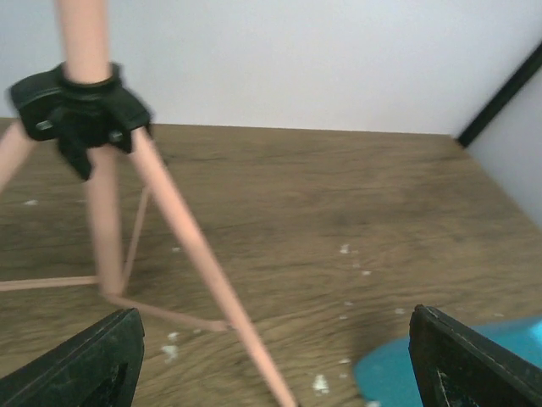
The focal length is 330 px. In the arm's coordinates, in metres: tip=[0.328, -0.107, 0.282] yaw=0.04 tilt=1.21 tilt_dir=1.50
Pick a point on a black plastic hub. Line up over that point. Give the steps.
Black plastic hub: at (80, 109)
Going straight down, the gripper lands: below the picture
Offset right in the picture ≈ -0.089 m
Offset up in the picture ≈ 0.097 m
Picture right, in the arm's axes = (cos(yaw), sin(yaw)) = (cos(0.04), sin(0.04)) = (0.999, 0.040)
Picture up, in the arm's axes = (-sin(yaw), cos(yaw)) = (-0.040, 0.999)
Move = offset right × picture right + offset up × picture up = -0.089 × (0.999, 0.040) + 0.097 × (-0.040, 0.999) = (-0.093, 0.093) m
New position = tip + move = (0.328, -0.107) + (-0.093, 0.093) = (0.235, -0.014) m
Length of the move = √((-0.093)² + 0.093²) = 0.132 m
Lined up before moving (within 0.02 m)? 0.132 ≥ 0.02, so no
